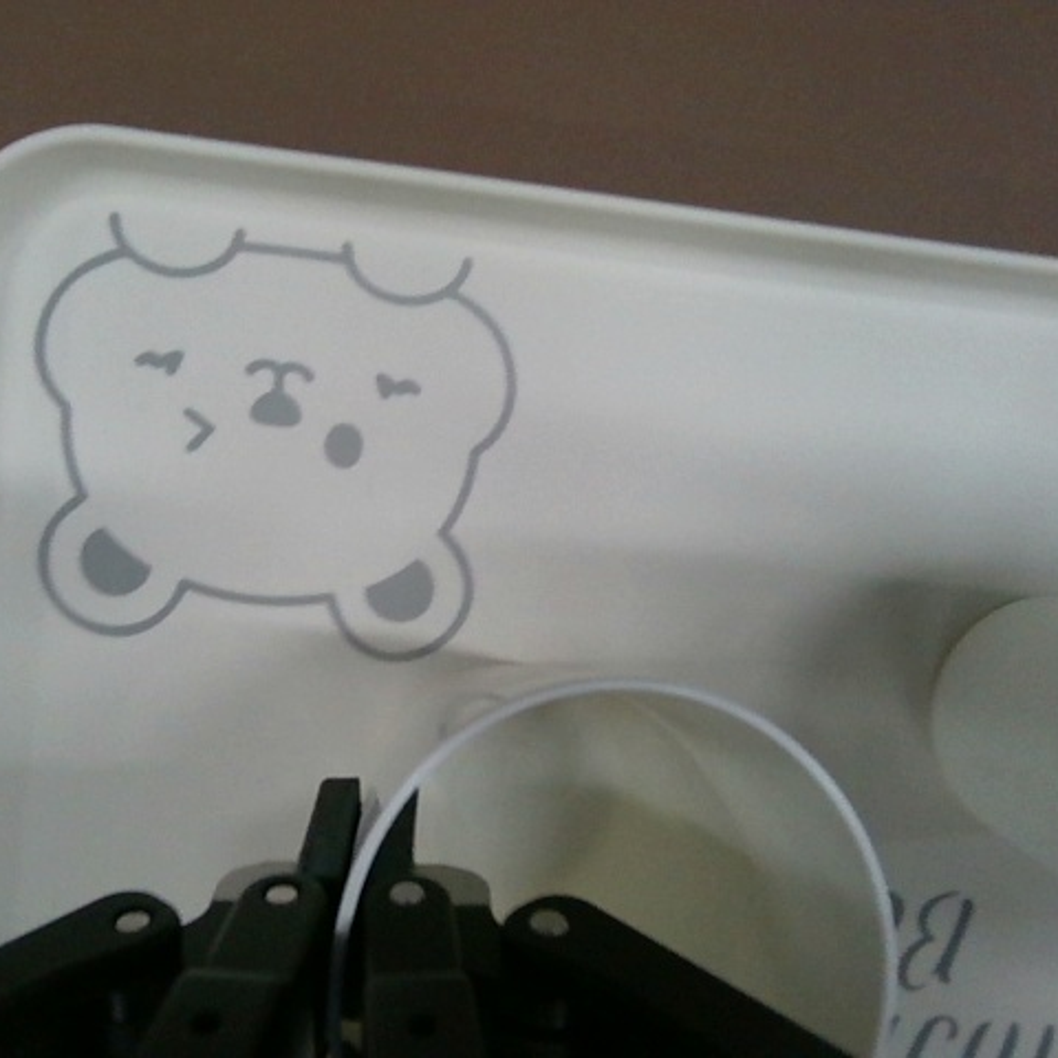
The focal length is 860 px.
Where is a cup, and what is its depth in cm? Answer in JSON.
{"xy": [644, 799], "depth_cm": 18.8}
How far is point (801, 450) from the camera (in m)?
0.196
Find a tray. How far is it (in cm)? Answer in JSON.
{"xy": [292, 439], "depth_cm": 18.6}
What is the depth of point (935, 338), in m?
0.198
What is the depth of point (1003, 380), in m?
0.199
